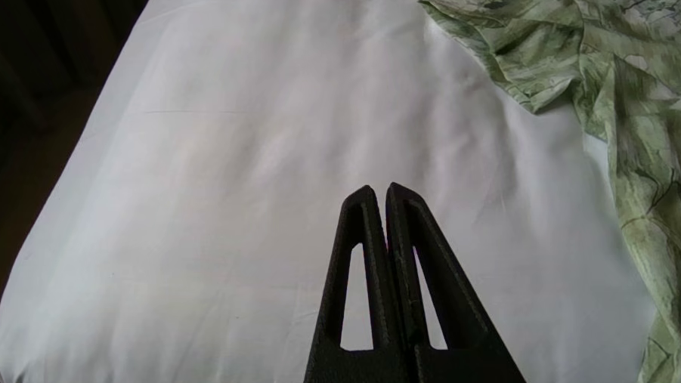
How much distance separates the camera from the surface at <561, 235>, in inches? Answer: 12.8 inches
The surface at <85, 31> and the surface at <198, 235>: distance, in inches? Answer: 49.5 inches
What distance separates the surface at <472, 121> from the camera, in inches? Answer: 15.7 inches
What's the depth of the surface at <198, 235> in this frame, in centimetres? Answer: 30.0 centimetres
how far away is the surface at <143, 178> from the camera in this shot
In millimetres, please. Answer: 323 millimetres
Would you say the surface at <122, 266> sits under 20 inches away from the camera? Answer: yes
